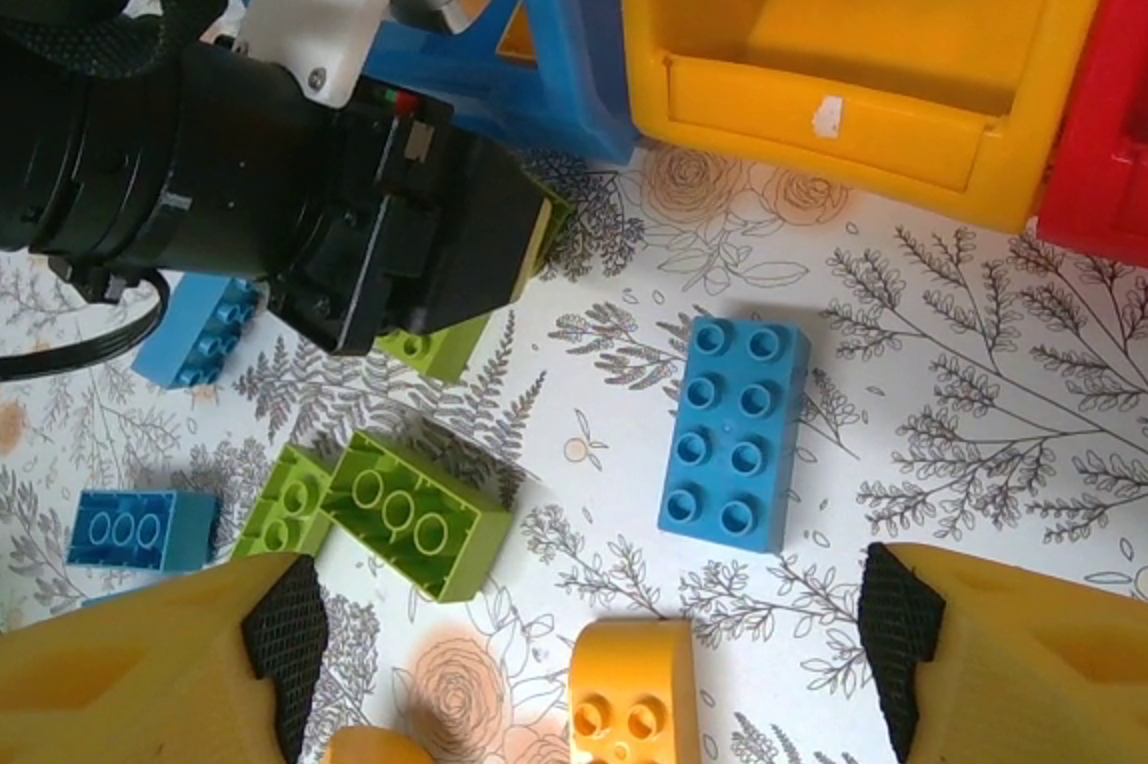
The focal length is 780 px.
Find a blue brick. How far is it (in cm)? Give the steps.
Location: (729, 473)
Edge pixels: (718, 542), (750, 320)
Size in pixels = √((750 - 718)² + (542 - 320)²) = 224 px
Real size ≈ 6.3 cm
Distance from the camera = focal length · real size / size in pixels = 780 · 6.3 / 224 = 21.9 cm
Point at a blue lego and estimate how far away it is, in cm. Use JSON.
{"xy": [183, 357], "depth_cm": 32.6}
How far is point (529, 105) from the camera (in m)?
0.242
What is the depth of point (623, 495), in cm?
25.0
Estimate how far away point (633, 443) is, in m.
0.253
